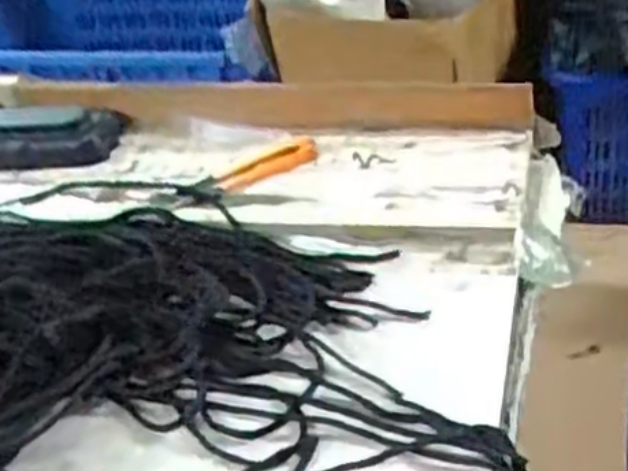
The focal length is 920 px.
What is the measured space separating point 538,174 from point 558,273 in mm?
111

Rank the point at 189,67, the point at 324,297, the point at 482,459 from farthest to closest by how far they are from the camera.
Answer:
1. the point at 189,67
2. the point at 324,297
3. the point at 482,459

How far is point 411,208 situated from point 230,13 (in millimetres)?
1359

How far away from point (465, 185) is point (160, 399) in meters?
0.223

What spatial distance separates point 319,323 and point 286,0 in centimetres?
97.0

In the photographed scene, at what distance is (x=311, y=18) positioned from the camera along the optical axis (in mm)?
1408

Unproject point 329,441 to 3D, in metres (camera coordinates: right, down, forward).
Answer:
(0.008, 0.099, 0.443)

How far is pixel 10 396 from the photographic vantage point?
1.567 feet

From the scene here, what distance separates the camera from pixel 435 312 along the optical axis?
0.501m

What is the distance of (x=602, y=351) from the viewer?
137.4 cm

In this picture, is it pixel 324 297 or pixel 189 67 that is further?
pixel 189 67

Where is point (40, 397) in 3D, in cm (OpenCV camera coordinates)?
(-13.2, 8.1, 48.2)

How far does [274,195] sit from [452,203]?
0.114 meters

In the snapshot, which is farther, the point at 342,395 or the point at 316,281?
the point at 316,281

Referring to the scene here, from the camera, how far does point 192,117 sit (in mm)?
653

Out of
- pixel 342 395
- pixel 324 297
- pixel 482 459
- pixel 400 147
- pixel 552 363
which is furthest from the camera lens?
pixel 552 363

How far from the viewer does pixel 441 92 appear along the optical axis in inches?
23.89

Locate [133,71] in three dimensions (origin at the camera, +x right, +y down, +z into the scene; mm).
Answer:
(-288, -269, 1623)

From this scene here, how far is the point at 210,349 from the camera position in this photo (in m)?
0.500

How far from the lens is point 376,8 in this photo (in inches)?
54.39

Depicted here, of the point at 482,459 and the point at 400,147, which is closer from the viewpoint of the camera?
the point at 482,459

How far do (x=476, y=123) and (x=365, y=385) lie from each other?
0.228 metres

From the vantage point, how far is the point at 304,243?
0.559 metres
